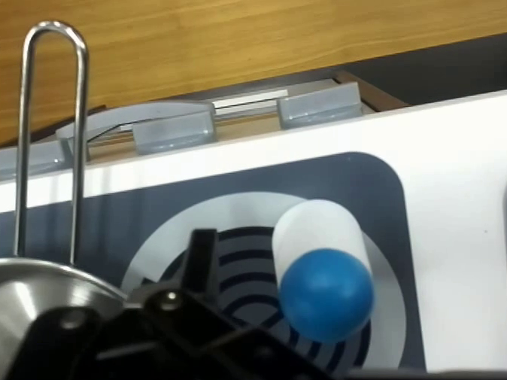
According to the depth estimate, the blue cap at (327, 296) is 0.15 metres from the camera.
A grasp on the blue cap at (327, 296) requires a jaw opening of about 0.03 metres.
